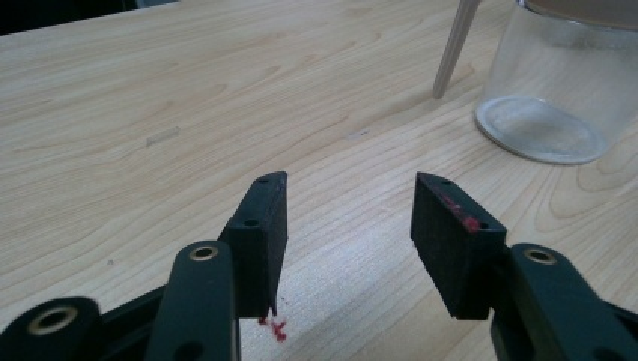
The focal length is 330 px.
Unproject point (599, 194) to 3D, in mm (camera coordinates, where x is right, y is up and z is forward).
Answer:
(147, -7, 170)

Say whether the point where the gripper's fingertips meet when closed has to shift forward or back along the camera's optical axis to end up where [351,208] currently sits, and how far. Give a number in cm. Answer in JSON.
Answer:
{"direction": "forward", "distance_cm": 5.4}

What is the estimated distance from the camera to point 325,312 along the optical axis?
130 millimetres

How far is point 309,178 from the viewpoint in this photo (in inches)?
7.21

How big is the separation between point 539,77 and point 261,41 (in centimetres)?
24.2

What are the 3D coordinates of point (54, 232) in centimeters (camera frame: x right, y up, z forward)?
(-13.0, -2.5, 15.9)

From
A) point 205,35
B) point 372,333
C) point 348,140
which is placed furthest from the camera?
point 205,35

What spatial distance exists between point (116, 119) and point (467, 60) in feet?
0.925

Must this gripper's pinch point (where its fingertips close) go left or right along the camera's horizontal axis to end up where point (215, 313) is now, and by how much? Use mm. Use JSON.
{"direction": "left", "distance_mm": 26}

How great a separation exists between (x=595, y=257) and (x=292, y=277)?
135 mm

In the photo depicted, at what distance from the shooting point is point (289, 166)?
0.190m

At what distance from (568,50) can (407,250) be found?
0.394 ft

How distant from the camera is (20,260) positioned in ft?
0.486

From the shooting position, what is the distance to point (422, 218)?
98mm

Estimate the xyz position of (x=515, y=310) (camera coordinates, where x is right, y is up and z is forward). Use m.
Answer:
(0.039, -0.026, 0.064)

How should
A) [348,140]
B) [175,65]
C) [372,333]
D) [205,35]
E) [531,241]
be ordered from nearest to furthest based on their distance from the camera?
[372,333], [531,241], [348,140], [175,65], [205,35]

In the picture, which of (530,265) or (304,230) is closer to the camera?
(530,265)

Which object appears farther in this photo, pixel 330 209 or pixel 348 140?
pixel 348 140

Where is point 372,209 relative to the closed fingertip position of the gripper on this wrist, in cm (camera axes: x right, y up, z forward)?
(1.7, -0.7, 5.3)

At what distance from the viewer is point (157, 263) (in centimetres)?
14.6

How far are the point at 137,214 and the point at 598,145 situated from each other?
0.250m

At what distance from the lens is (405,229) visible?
15.7cm

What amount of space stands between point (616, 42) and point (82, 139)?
29.4 cm

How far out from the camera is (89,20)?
1.194 ft

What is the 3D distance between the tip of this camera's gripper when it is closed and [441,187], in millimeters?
33

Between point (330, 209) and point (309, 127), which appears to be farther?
point (309, 127)

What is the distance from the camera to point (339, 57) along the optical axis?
288 mm
